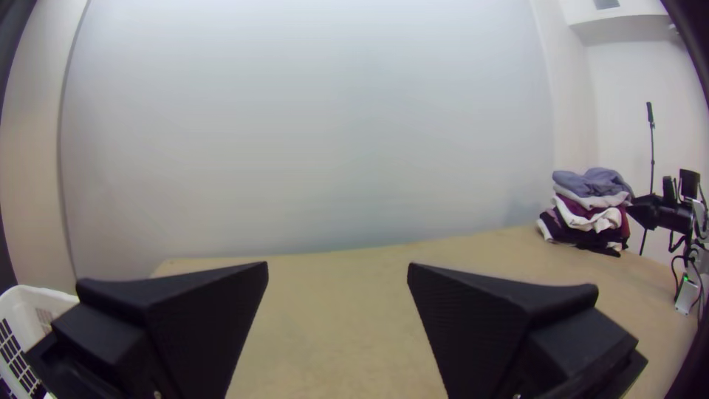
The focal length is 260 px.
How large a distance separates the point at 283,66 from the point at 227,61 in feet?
0.429

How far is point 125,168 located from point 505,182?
1140mm

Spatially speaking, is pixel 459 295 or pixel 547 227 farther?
pixel 547 227

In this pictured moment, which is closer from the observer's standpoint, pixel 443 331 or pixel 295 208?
pixel 443 331

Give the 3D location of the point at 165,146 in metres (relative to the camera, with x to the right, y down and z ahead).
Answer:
(-0.382, -0.129, 0.468)

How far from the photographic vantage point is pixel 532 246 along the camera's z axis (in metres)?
0.531

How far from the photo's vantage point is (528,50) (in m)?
0.704

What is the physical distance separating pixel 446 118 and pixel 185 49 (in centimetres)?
70.1

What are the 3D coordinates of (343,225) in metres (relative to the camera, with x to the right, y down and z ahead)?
(0.017, 0.051, 0.612)

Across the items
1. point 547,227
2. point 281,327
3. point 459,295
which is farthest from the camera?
point 547,227

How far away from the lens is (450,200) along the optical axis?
691 millimetres

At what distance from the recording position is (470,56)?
628 millimetres

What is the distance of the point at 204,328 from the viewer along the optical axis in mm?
60

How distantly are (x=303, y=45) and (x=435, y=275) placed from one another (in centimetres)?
58.7

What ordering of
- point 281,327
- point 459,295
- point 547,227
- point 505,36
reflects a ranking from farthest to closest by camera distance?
point 505,36 > point 547,227 > point 281,327 > point 459,295

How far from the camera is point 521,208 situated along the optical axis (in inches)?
31.83

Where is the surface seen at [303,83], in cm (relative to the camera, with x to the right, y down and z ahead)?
(-7.5, -27.0, 52.3)

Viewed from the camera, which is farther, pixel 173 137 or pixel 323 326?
pixel 173 137

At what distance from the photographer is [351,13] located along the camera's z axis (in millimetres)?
517

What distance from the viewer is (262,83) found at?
0.501 m

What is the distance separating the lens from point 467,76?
637 millimetres

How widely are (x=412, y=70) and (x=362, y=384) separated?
677mm

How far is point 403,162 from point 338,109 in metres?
0.212
